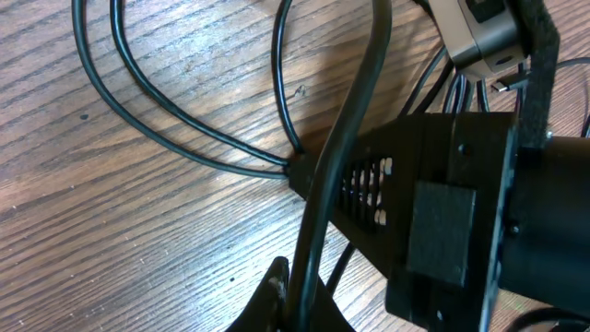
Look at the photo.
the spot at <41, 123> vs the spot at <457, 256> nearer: The spot at <457, 256>
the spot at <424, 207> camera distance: 0.084 meters
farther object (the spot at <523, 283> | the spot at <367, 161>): The spot at <367, 161>
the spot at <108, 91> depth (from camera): 0.140 meters
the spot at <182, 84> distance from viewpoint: 0.151 meters
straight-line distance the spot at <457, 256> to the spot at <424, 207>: 0.015 meters
